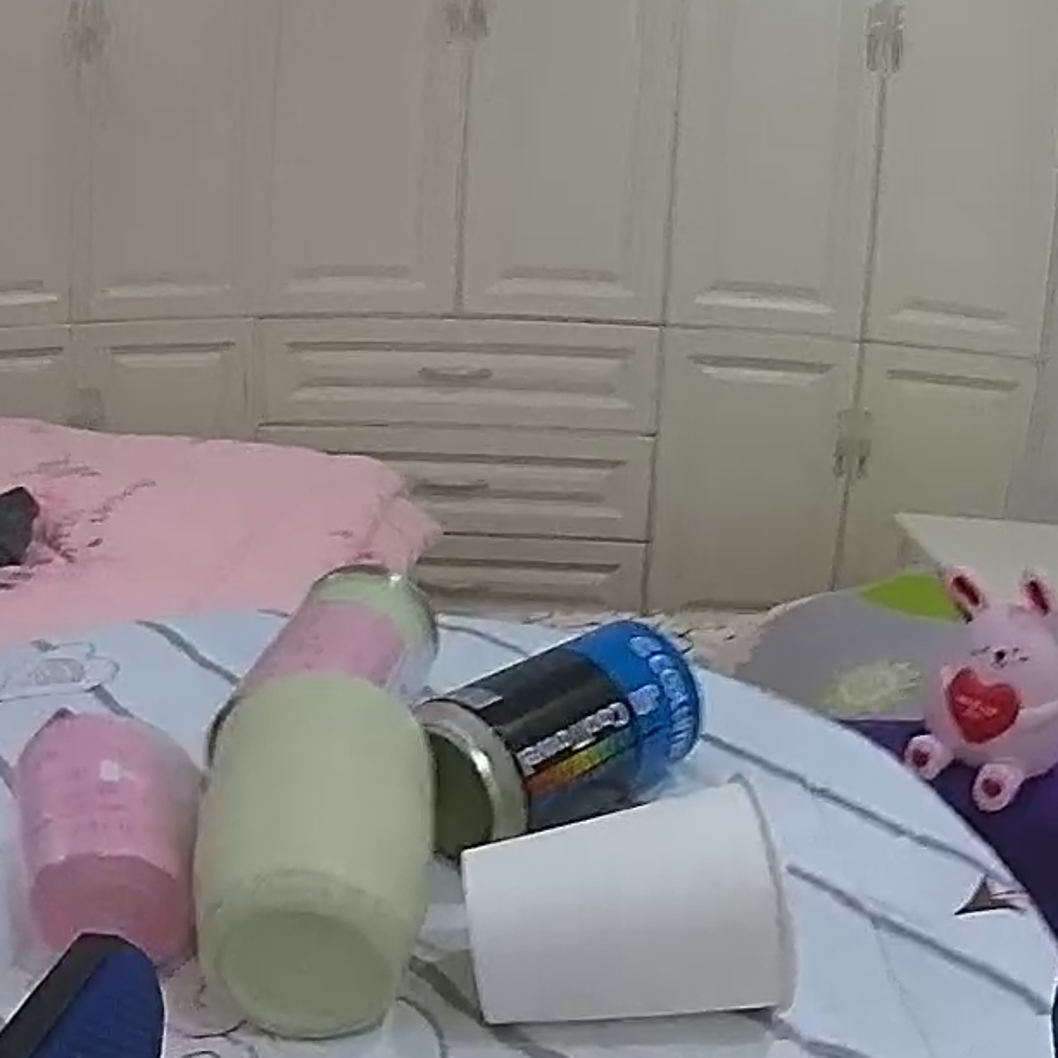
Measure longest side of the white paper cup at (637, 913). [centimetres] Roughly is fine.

9 centimetres

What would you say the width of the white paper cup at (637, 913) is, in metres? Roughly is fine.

0.06 metres

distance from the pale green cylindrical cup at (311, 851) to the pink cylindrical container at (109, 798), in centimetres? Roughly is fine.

8 centimetres

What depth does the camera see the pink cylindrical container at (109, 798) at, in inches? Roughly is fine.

12 inches

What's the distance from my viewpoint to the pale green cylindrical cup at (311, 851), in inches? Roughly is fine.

11 inches

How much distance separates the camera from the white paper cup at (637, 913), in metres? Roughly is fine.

0.28 metres

